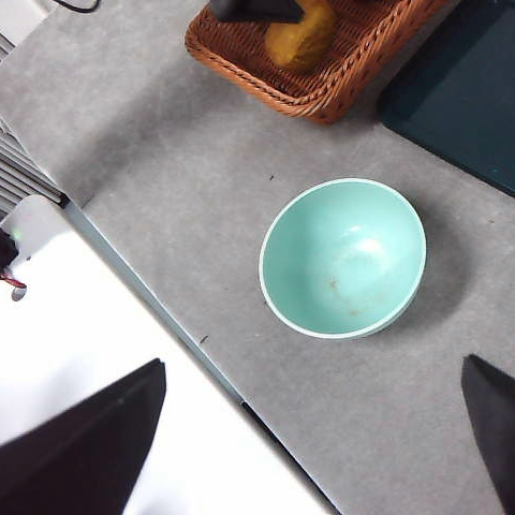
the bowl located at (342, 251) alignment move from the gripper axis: 2.3 centimetres right, 6.6 centimetres down
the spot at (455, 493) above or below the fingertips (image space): below
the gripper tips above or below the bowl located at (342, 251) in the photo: below
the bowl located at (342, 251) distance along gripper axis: 26.2 centimetres
